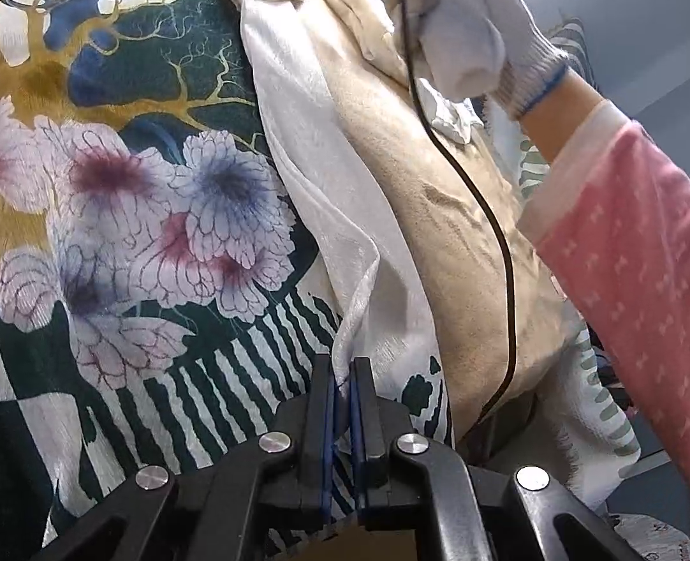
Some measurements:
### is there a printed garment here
yes

